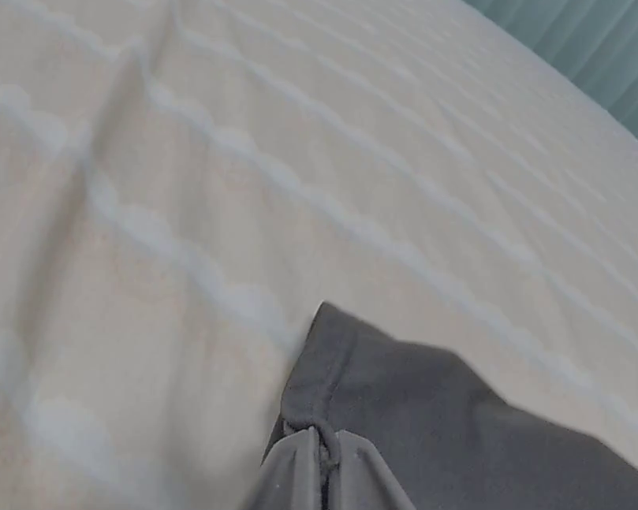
Seen from the camera, the surface at (344,329) lies at a depth of 16.2 centimetres.
The estimated depth of the surface at (612,109) from the camera is 126.8 centimetres.
The camera depth at the surface at (252,289) is 16.4 centimetres.
